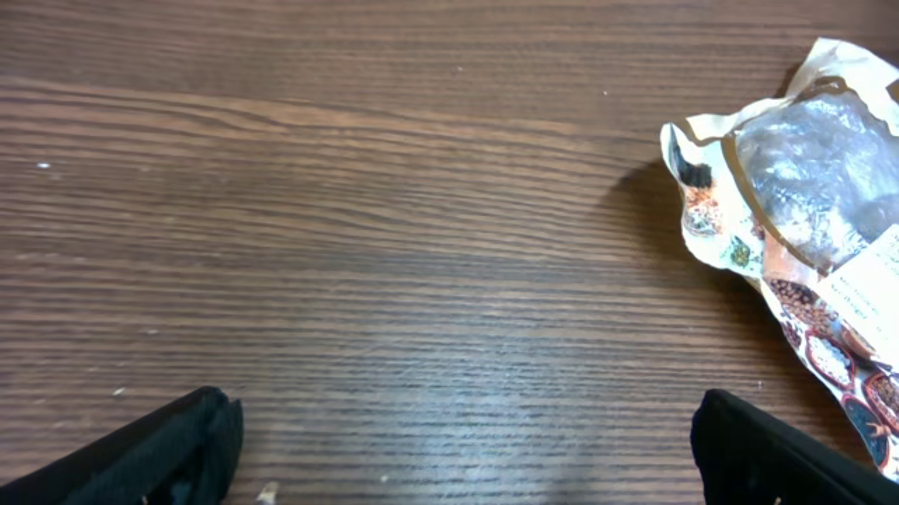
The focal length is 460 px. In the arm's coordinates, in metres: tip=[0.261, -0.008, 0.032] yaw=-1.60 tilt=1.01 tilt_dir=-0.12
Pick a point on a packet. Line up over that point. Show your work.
Packet: pixel (784, 167)
Where the gripper would land: (423, 447)
Offset right in the image ≈ 0.132 m
Offset up in the image ≈ 0.099 m
Image right, in the arm's axes = (cos(yaw), sin(yaw)) = (cos(-1.60), sin(-1.60)) = (-0.029, -1.000)
Image up, in the arm's axes = (-sin(yaw), cos(yaw)) = (1.000, -0.029)
Move = offset right × image right + offset up × image up = 0.132 × (-0.029, -1.000) + 0.099 × (1.000, -0.029) = (0.095, -0.135) m
Goal = tip + move = (0.261, -0.008) + (0.095, -0.135) = (0.356, -0.143) m
Distance to move = √(0.095² + (-0.135)²) = 0.165 m
Already lined up (within 0.02 m)? 0.165 ≥ 0.02, so no
